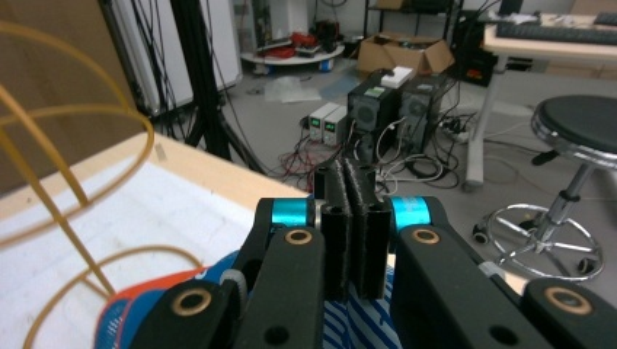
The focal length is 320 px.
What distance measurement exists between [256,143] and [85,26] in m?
0.991

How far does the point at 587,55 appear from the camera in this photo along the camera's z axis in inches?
36.36

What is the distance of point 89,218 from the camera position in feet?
1.340

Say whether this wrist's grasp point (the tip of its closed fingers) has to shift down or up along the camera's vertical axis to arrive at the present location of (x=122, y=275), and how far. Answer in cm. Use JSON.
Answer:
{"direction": "down", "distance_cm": 9.9}

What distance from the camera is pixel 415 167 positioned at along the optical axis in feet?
5.160

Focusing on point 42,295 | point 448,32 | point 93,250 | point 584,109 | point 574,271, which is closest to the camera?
point 42,295

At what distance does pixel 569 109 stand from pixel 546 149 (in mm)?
1065

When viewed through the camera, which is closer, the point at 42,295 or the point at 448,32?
the point at 42,295

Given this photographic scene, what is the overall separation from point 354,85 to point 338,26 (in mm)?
900

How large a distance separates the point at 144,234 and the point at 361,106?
123.6cm

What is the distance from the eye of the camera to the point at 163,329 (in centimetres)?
4.8

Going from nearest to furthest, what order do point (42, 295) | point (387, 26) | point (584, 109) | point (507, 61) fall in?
point (42, 295) → point (584, 109) → point (507, 61) → point (387, 26)

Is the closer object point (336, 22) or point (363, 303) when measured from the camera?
point (363, 303)

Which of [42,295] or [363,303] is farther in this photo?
[42,295]

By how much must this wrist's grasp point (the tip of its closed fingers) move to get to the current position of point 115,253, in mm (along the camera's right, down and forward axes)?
(-229, 82, 247)

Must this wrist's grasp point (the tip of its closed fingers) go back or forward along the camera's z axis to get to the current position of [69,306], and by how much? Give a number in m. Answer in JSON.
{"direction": "forward", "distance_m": 0.194}

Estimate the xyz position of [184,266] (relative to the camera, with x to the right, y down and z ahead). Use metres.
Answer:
(-0.135, 0.100, 0.342)

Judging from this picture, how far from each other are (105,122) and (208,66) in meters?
0.801

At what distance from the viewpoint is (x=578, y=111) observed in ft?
2.551

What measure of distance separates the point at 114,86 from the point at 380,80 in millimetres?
1365

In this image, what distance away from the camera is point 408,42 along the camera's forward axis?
7.981 feet

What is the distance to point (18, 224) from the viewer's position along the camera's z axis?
402 millimetres

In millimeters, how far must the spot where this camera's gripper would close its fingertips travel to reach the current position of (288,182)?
1441

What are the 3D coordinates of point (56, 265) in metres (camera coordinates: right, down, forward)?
(-0.280, 0.101, 0.348)

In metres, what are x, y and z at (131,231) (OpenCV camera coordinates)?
(-0.217, 0.070, 0.387)

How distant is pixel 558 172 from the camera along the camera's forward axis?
150.3 cm

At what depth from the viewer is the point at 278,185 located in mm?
480
